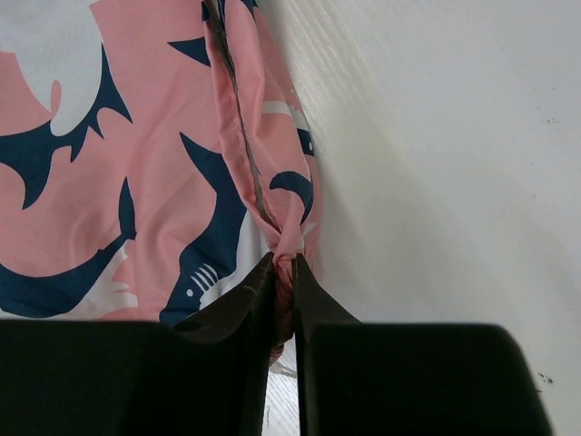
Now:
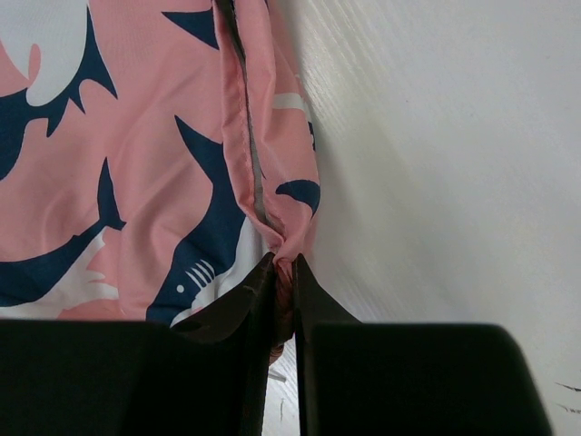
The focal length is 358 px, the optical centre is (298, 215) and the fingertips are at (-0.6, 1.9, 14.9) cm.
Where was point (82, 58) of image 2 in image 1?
[98, 89]
